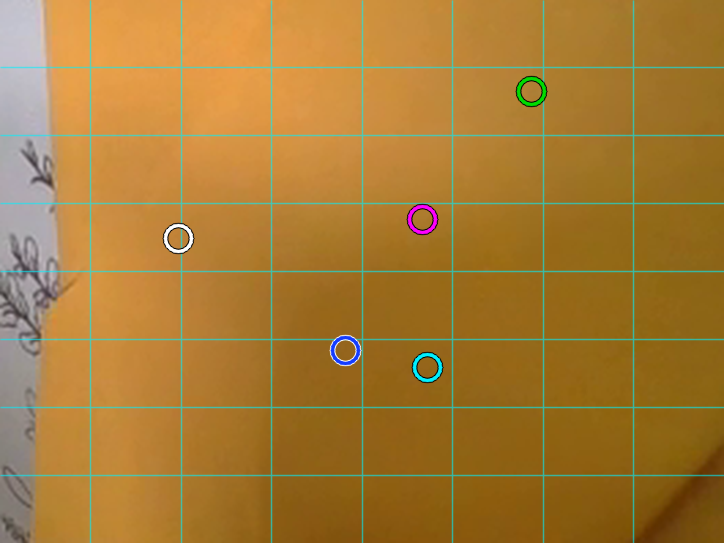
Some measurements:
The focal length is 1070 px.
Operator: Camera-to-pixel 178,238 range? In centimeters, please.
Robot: 8.6cm
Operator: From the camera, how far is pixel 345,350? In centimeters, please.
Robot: 7.7cm
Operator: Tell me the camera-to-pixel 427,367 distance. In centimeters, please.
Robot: 7.3cm
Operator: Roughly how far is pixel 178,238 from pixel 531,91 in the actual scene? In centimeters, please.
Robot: 3.5cm
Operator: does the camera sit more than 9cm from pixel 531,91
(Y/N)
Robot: N
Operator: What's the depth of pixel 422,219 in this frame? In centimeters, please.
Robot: 6.9cm
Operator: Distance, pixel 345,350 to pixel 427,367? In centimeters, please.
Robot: 0.7cm
